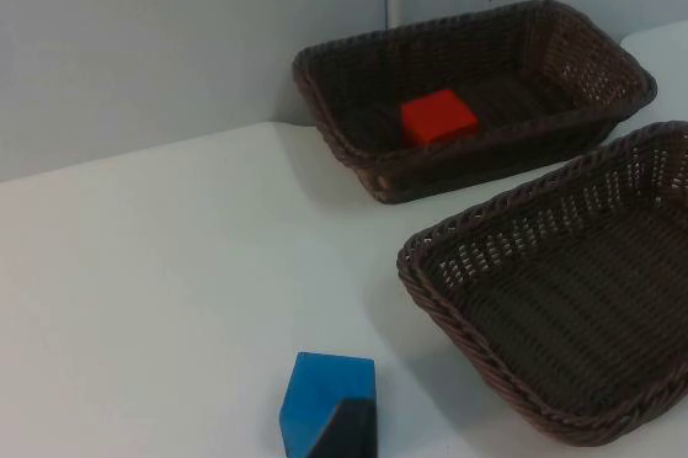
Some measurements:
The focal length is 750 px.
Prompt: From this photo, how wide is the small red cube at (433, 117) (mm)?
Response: It measures about 57 millimeters.

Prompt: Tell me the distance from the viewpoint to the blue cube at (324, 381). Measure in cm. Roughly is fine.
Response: It's 45 centimeters away.

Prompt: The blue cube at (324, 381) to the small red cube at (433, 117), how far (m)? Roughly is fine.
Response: Just about 0.27 meters.

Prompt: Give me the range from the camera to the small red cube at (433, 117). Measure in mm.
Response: Roughly 633 millimeters from the viewpoint.

